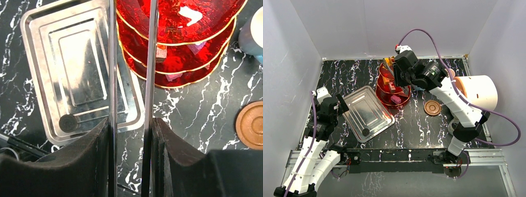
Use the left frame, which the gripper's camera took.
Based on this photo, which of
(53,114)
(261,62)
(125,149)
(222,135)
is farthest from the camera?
(53,114)

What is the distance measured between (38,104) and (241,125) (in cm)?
49.3

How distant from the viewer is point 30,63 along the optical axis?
527 millimetres

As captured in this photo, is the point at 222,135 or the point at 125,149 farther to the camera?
the point at 125,149

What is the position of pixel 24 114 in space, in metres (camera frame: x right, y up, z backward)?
(-0.280, -0.042, -0.544)

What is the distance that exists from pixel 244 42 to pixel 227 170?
0.428 meters

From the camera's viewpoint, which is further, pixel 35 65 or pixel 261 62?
pixel 35 65

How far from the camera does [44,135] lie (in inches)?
21.05

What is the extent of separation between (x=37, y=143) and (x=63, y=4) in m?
0.359

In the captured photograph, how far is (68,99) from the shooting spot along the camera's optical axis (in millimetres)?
518

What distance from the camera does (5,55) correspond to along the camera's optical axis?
0.548 m

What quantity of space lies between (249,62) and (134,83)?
0.861ft

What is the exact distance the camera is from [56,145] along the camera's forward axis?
1.695 feet

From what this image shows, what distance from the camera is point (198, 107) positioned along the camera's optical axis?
460mm

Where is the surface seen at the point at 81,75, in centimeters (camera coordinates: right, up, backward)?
(-12.5, 5.6, -51.0)

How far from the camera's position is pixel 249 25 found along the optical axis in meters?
0.344

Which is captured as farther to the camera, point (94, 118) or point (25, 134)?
point (25, 134)

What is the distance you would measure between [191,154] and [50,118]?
19.88 inches

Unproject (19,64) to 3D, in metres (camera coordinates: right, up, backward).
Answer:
(-0.291, 0.088, -0.542)

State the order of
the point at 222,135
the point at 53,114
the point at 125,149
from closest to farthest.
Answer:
the point at 222,135 < the point at 125,149 < the point at 53,114

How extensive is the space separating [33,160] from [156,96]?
1.187 ft

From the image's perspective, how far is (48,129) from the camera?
52.2 cm

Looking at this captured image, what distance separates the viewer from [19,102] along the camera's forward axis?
0.545 m
